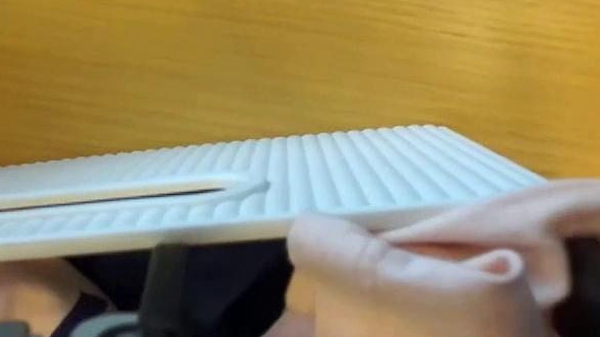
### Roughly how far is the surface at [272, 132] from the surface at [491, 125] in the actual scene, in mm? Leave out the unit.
96

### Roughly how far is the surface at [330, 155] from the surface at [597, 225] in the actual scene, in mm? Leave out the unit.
115

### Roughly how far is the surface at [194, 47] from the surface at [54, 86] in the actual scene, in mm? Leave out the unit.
67

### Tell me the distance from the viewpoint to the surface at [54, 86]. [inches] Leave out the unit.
13.1

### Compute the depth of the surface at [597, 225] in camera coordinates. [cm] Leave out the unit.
16.3

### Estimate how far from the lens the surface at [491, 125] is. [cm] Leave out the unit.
33.2

